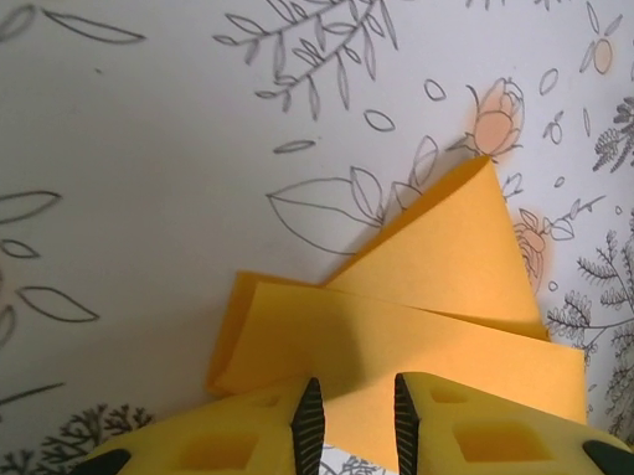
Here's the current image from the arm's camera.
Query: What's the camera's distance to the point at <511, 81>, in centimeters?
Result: 10.9 cm.
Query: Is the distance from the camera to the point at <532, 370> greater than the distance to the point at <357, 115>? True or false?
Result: True.
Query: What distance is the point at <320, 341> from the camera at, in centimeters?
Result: 9.4 cm.
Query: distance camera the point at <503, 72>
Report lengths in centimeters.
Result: 10.7 cm.
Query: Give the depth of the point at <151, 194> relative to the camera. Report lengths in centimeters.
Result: 7.3 cm.
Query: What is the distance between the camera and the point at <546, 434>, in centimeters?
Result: 6.5 cm.
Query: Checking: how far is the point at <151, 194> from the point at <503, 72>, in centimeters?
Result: 8.2 cm.
